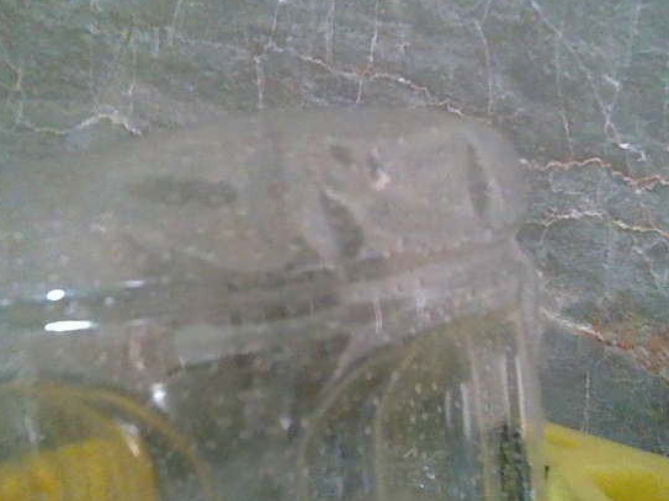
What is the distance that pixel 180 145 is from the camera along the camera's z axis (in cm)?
8.9

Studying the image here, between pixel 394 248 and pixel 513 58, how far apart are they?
0.044 metres

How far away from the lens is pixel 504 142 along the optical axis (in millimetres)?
97

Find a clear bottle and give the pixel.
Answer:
[267,309]

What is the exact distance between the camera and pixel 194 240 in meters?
0.088

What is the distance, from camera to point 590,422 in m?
0.105

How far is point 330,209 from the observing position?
9.1 centimetres

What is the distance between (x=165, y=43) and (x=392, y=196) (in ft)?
0.165

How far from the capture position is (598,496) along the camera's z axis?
0.061 metres

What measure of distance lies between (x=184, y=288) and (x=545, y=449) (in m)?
0.066

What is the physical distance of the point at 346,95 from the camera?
92mm

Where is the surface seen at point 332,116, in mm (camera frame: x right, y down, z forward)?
(-1, -25, 92)

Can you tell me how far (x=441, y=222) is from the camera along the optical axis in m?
0.095

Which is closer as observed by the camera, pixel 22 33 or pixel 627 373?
pixel 22 33

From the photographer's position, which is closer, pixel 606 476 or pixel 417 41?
pixel 606 476

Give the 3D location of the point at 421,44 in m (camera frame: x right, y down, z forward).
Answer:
(0.017, -0.039, 0.094)
